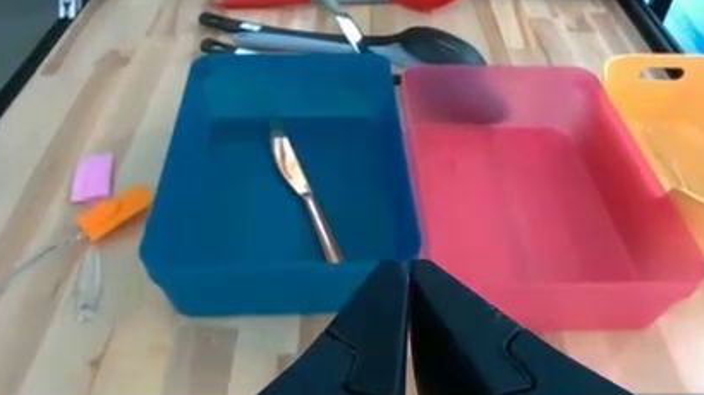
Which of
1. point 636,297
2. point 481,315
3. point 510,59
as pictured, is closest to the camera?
point 481,315

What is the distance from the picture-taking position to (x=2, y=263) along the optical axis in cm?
43.5

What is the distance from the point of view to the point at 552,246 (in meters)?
0.46

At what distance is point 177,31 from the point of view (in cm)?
68.5

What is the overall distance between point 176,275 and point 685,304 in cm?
37.6

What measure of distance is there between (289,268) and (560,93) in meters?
0.33

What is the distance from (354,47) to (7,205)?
39.1 cm

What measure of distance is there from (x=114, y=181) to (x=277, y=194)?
145 mm

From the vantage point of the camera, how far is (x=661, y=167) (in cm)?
52.0

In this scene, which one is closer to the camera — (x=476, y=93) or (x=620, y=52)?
(x=476, y=93)

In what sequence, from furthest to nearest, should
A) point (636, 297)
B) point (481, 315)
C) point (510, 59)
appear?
point (510, 59)
point (636, 297)
point (481, 315)

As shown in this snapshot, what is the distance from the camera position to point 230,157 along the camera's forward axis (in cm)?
52.9

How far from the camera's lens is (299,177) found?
499 mm

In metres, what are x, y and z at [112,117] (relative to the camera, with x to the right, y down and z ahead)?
(-0.239, -0.080, 0.563)

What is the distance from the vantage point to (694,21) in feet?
8.36

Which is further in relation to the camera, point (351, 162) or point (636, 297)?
point (351, 162)

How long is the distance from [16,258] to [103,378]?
137 millimetres

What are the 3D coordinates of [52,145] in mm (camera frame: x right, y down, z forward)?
(-282, -50, 532)

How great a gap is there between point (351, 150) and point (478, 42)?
0.26 m

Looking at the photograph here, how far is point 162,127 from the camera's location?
0.56 meters

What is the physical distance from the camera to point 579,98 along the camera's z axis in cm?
53.2

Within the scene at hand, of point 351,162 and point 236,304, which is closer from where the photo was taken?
point 236,304

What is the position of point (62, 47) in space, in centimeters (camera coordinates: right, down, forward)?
(-33.4, -17.4, 65.0)
